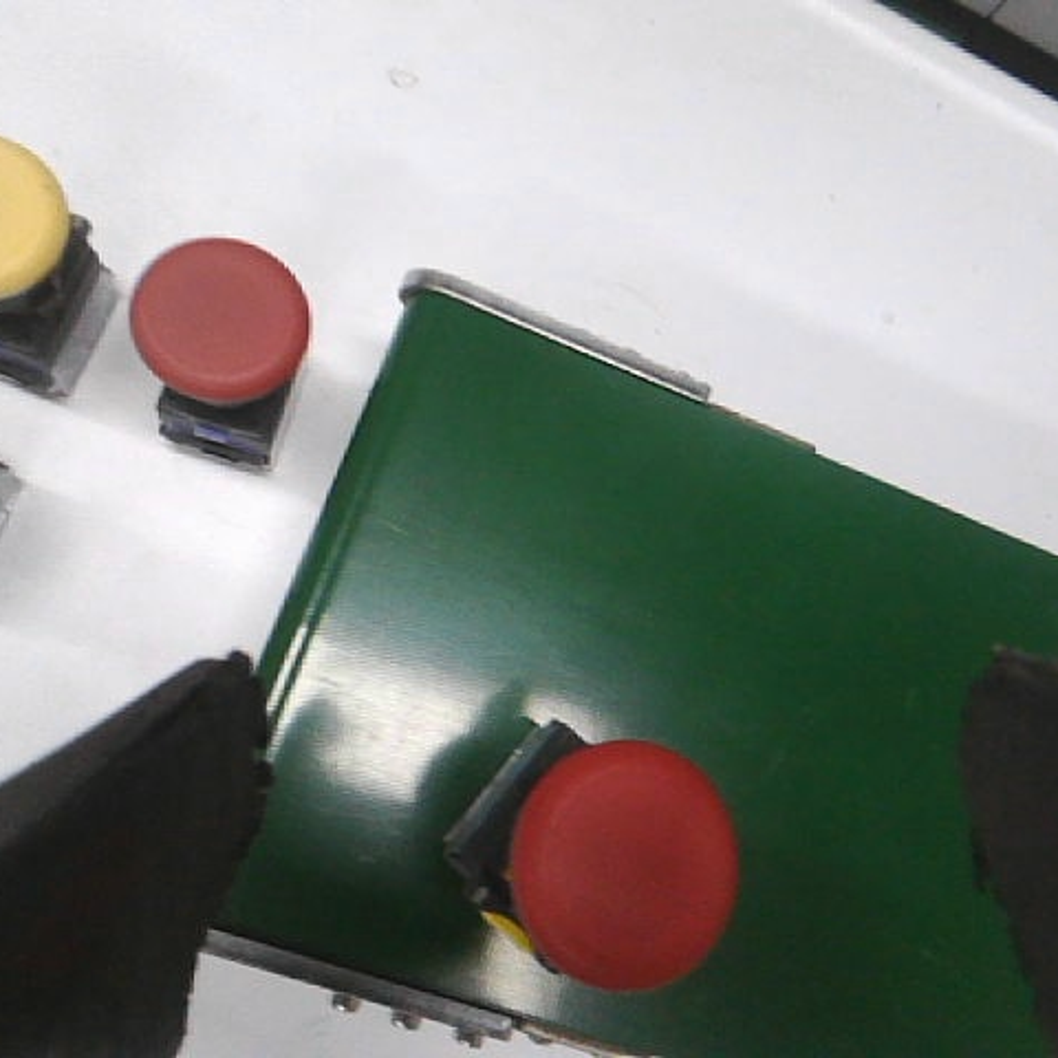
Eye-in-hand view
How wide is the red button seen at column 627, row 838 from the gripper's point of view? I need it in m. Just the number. 0.036
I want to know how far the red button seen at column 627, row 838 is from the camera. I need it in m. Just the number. 0.171
